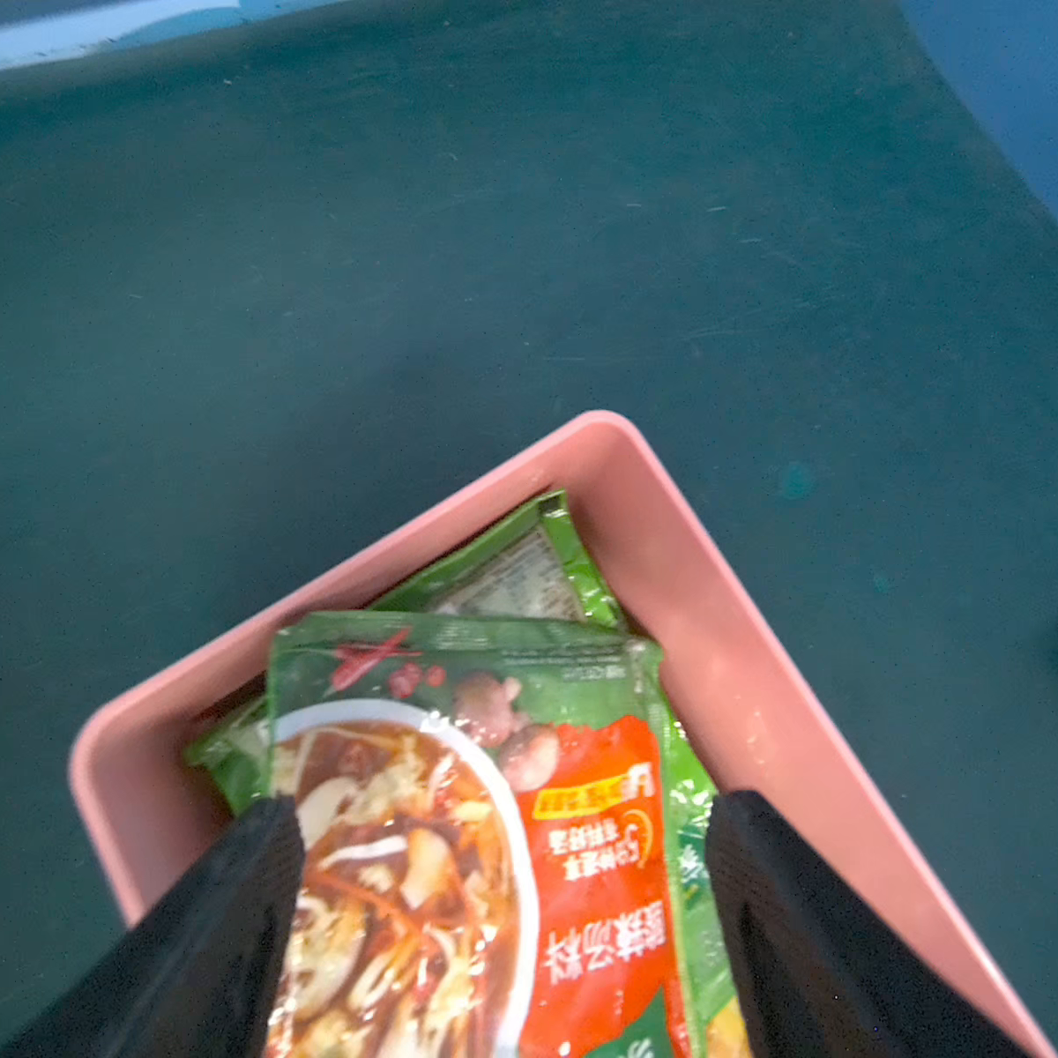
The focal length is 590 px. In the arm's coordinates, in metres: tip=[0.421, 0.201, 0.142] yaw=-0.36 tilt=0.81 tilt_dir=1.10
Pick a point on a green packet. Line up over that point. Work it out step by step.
Green packet: pixel (489, 927)
Spot straight below the gripper: (482, 810)
Error right in the picture ~ 0.003 m
Error up in the picture ~ -0.026 m
Picture right, in the arm's axes = (cos(yaw), sin(yaw)) = (cos(-0.36), sin(-0.36)) = (0.936, -0.352)
Picture up, in the arm's axes = (-sin(yaw), cos(yaw)) = (0.352, 0.936)
Move = error right * picture right + error up * picture up = 0.003 * (0.936, -0.352) + (-0.026) * (0.352, 0.936) = (-0.006, -0.025) m
Goal = tip + move = (0.421, 0.201) + (-0.006, -0.025) = (0.415, 0.176) m
Length of the move = sqrt((-0.006)**2 + (-0.025)**2) = 0.026 m
Lined up already (within 0.02 m)? 0.026 >= 0.02, so no
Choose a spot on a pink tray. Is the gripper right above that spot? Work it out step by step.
Pink tray: pixel (654, 553)
Spot straight below the gripper: (482, 810)
Error right in the picture ~ 0.054 m
Error up in the picture ~ 0.067 m
Picture right, in the arm's axes = (cos(yaw), sin(yaw)) = (cos(-0.36), sin(-0.36)) = (0.936, -0.352)
Picture up, in the arm's axes = (-sin(yaw), cos(yaw)) = (0.352, 0.936)
Move = error right * picture right + error up * picture up = 0.054 * (0.936, -0.352) + 0.067 * (0.352, 0.936) = (0.074, 0.044) m
Goal = tip + move = (0.421, 0.201) + (0.074, 0.044) = (0.495, 0.245) m
Length of the move = sqrt(0.074**2 + 0.044**2) = 0.086 m
Lined up (within 0.02 m)? 0.086 >= 0.02, so no
